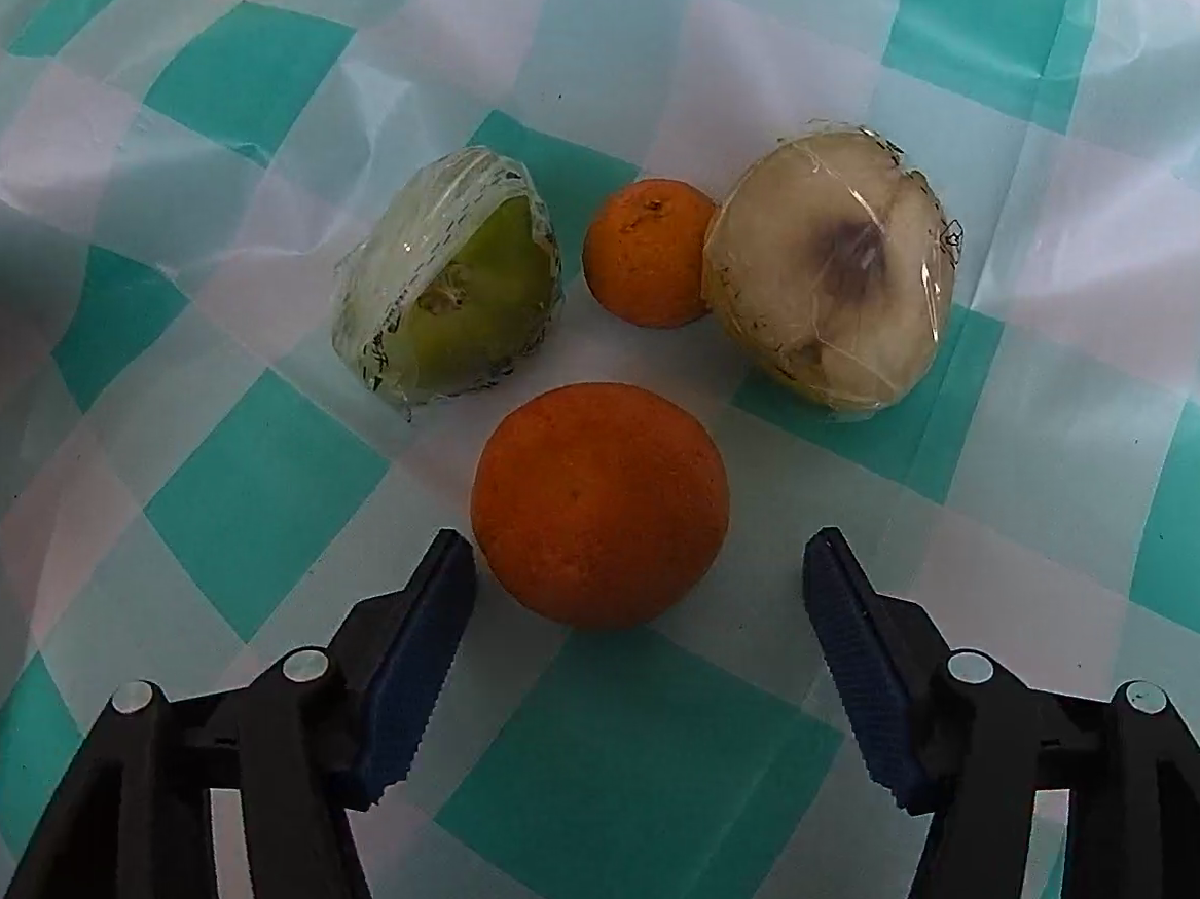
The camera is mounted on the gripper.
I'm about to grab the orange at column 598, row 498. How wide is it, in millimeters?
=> 43
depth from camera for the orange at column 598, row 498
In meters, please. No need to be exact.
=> 0.10
